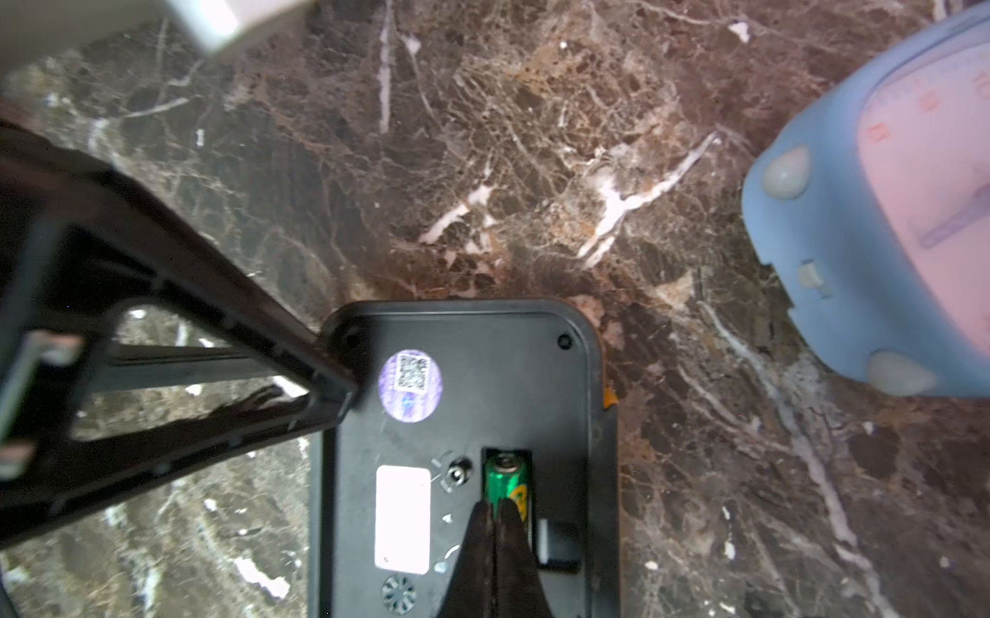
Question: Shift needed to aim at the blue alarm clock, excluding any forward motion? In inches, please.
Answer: 3.6 in right, 3.0 in up

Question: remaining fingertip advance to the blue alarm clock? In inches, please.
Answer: ~1.1 in

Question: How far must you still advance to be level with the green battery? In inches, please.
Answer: ~0.6 in

